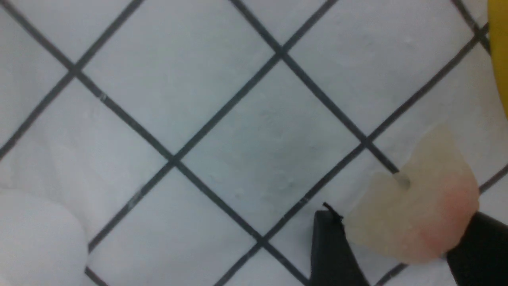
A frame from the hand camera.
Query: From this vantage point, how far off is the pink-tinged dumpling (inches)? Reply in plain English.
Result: That's 4.9 in.
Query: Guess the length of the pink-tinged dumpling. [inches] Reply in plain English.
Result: I'd guess 1.7 in.
